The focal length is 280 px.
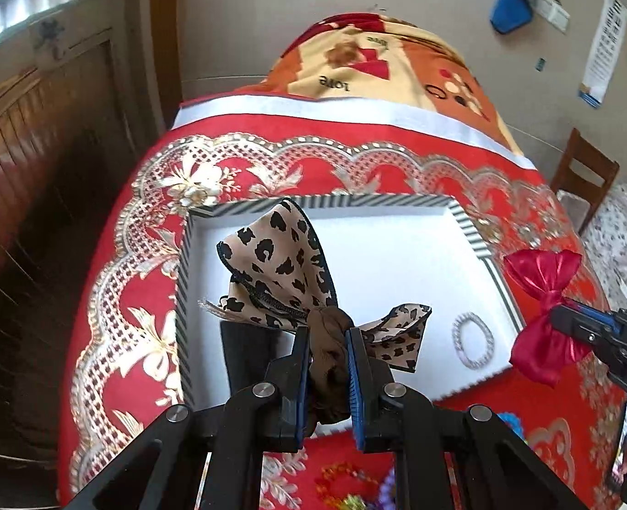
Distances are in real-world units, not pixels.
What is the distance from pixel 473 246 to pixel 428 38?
0.554 m

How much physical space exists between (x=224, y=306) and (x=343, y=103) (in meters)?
0.388

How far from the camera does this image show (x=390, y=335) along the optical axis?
0.145 meters

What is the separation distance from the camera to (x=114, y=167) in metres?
0.449

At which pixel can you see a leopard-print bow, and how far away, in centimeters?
[280, 268], 12.4 centimeters

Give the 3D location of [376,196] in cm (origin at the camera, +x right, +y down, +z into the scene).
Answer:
(7.3, -6.8, 31.7)

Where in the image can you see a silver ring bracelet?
(473, 340)

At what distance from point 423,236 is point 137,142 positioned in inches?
24.44

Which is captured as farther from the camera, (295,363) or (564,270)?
(564,270)

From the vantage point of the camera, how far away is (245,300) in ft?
0.420

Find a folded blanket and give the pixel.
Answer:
(376, 62)

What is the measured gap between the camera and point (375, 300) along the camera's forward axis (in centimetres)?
27.1

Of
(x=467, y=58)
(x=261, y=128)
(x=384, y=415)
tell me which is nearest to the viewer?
(x=384, y=415)

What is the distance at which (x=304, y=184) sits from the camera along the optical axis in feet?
1.156

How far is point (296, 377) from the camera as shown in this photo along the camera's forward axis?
82 millimetres

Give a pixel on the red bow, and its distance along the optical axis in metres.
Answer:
(543, 309), 0.152 metres

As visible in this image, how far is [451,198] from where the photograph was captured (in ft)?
1.113

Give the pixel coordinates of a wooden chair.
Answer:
[586,189]

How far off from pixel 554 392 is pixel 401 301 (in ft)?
0.799

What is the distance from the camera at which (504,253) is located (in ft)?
1.125

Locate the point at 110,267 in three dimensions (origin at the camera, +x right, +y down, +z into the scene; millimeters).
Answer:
(-229, 11, 257)

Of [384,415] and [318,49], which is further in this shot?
[318,49]
